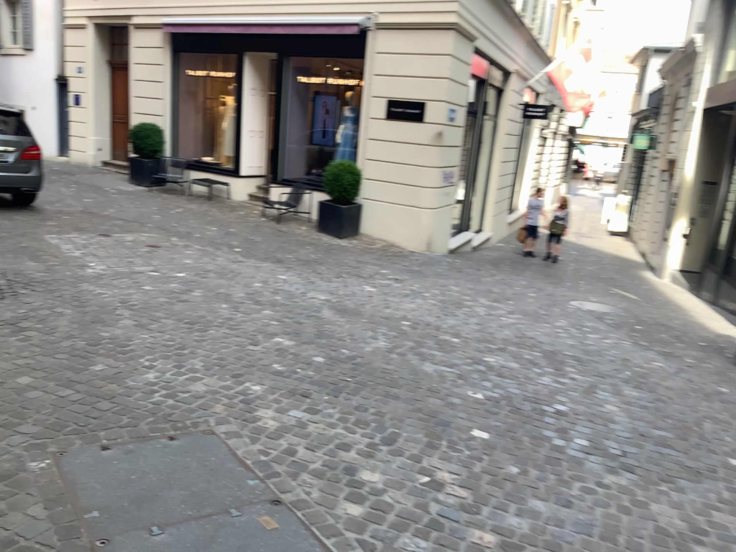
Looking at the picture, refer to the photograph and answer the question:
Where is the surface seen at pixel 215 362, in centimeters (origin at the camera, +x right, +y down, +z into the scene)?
(-94, 55, 395)

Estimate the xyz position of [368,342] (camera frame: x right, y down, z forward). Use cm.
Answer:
(5, 52, 486)

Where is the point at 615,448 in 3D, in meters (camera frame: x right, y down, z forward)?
(1.40, 0.95, 3.39)

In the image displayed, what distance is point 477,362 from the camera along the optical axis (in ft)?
15.5

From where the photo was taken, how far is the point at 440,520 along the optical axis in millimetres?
2438

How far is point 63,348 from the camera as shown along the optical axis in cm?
387

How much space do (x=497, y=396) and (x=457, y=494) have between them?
56.3 inches

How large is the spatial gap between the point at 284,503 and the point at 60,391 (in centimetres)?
153

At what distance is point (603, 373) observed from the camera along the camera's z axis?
16.1 ft

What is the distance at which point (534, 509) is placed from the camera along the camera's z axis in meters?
2.62

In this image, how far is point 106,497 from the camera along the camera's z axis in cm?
231

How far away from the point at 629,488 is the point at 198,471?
2004mm

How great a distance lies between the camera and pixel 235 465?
2.68m

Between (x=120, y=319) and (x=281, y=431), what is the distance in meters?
2.15

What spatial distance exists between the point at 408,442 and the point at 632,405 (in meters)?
1.96

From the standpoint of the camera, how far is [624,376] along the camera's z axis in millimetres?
4918

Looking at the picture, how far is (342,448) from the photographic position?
2965mm
